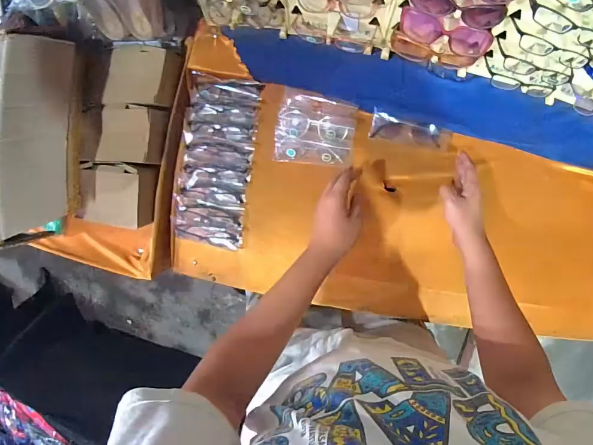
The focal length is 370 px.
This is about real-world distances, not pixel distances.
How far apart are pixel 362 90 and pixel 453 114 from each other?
0.172 metres

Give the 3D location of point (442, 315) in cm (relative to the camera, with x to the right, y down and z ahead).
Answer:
(29.0, 18.9, 68.8)

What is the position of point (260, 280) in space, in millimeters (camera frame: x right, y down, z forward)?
(-76, 117, 762)

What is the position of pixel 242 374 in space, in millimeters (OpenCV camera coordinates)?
(-68, 167, 390)

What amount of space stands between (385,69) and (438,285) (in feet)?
1.392

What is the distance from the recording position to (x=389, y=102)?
2.072 ft

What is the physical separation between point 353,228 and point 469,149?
31.5cm

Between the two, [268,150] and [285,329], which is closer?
[285,329]

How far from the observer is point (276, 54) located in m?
0.651

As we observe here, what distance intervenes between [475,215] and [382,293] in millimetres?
285

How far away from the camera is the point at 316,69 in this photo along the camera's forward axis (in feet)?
2.103

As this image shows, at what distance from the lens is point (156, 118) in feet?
2.173

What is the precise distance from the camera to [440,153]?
649 millimetres

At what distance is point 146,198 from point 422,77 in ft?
1.840

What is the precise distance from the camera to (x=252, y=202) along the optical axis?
726mm

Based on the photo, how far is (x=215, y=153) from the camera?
0.706 metres

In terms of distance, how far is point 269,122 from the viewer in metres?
0.700

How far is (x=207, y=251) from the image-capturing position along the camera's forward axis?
0.745 meters

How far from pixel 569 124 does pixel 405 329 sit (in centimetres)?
54.5
